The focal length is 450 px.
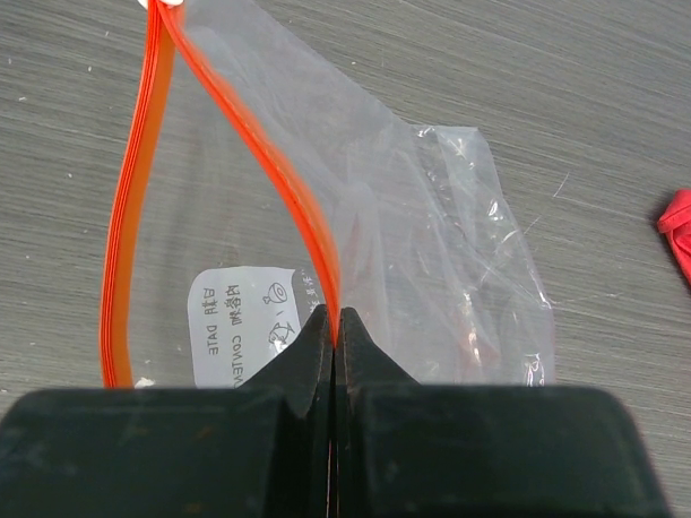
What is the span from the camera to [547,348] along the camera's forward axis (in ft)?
1.09

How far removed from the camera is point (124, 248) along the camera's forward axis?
26.3 centimetres

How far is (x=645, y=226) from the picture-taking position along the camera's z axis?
37.9 cm

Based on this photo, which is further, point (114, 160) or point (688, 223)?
point (688, 223)

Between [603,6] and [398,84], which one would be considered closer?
[398,84]

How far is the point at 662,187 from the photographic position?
0.39 metres

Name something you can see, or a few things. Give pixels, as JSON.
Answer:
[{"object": "clear thin plastic zip-top bag", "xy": [438, 236]}]

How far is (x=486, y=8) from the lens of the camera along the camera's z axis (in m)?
0.37

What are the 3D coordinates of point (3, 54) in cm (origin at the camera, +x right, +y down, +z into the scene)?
(-20.6, -12.3, 26.4)

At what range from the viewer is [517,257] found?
0.34m

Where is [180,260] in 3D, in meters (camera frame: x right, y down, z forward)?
(-0.101, 0.001, 0.271)

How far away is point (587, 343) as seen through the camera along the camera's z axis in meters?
0.34

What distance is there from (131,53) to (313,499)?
1.005 ft

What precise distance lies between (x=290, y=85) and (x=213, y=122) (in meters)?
0.07

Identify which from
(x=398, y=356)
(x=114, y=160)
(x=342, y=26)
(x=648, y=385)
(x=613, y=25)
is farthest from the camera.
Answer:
(x=613, y=25)

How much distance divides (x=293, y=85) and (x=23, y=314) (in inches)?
8.98

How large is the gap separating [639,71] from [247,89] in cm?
35.6

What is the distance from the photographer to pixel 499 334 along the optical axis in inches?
12.79
